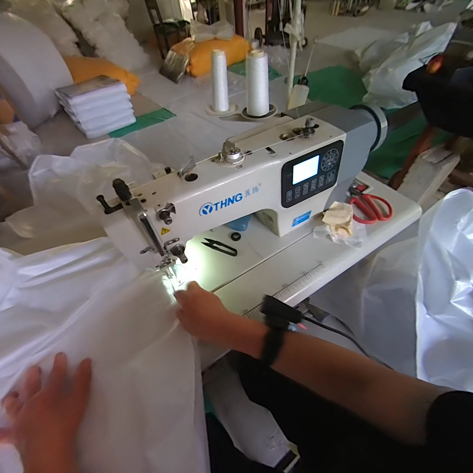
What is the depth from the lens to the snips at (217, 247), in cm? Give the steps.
Edge pixels: (202, 241), (237, 254)
True span across the view ≈ 9.2 cm
Span in pixels = sqrt((237 - 202)^2 + (254 - 241)^2) = 37 px
Focal length ≈ 230 px
Distance = focal length * true span / span in pixels = 230 * 9.2 / 37 = 57.2 cm
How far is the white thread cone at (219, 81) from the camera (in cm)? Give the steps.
Edge pixels: (218, 49), (220, 113)
True span across the view ≈ 21.2 cm
Span in pixels = sqrt((220 - 218)^2 + (113 - 49)^2) = 64 px
Distance = focal length * true span / span in pixels = 230 * 21.2 / 64 = 76.2 cm
